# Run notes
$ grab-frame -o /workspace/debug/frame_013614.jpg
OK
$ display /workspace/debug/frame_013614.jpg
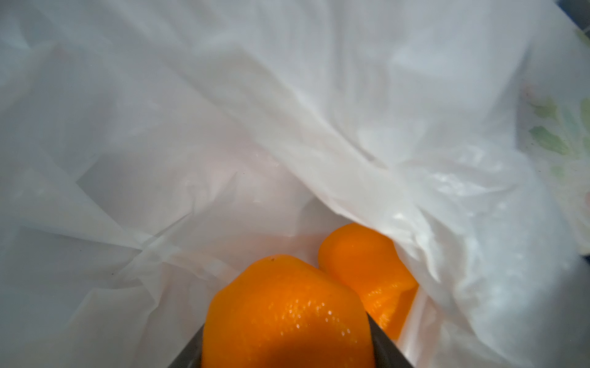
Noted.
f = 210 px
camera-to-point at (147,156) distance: 17.5 centimetres.
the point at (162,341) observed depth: 14.6 centimetres.
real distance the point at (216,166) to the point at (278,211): 6.5 centimetres.
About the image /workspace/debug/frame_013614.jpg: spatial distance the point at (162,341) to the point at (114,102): 18.9 centimetres.
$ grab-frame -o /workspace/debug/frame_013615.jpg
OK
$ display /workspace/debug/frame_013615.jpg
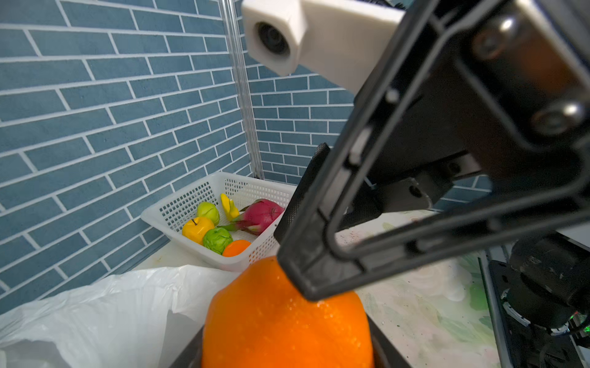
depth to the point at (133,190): 51.9 centimetres.
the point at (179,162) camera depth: 60.9 centimetres.
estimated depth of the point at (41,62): 36.1 centimetres.
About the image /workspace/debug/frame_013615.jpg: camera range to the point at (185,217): 61.0 centimetres.
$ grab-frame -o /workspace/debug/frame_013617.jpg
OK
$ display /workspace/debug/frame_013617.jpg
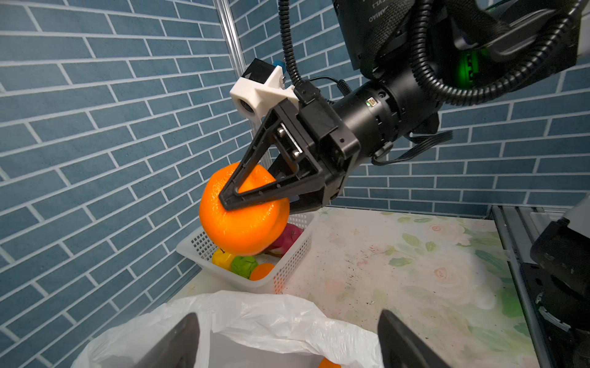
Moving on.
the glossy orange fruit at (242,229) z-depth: 14.8 centimetres.
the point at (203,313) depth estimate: 23.5 centimetres.
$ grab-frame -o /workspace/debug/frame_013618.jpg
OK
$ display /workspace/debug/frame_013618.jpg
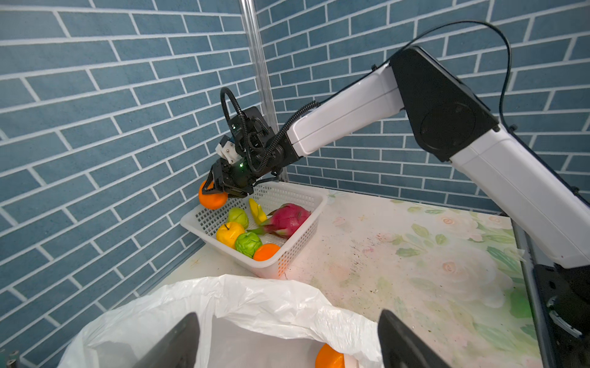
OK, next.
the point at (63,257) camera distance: 41.8 centimetres.
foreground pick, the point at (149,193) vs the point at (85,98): The point at (85,98).
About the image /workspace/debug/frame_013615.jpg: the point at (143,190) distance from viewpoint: 53.9 centimetres.
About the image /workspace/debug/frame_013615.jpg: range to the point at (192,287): 19.0 centimetres.
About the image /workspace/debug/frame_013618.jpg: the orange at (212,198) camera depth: 49.1 centimetres.
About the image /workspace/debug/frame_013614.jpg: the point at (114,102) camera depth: 18.2 centimetres.
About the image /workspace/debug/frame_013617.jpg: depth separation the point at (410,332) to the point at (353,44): 7.3 centimetres.
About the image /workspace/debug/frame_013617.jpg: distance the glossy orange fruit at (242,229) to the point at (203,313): 14.7 centimetres.
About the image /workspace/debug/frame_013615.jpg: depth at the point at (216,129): 70.4 centimetres.
